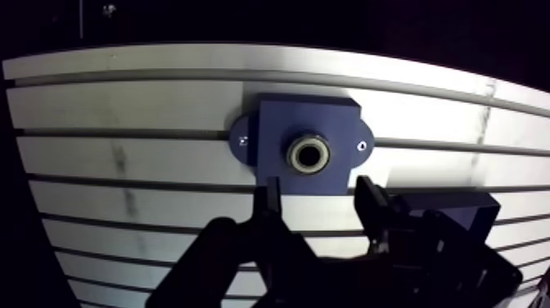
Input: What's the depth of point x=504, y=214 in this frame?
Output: Roughly 30.7 cm.
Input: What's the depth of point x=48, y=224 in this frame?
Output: Roughly 29.2 cm.
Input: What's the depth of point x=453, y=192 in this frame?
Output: Roughly 28.6 cm.
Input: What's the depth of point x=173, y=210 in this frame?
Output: Roughly 28.4 cm.
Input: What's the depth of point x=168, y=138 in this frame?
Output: Roughly 25.4 cm.
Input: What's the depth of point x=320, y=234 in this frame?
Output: Roughly 30.5 cm.
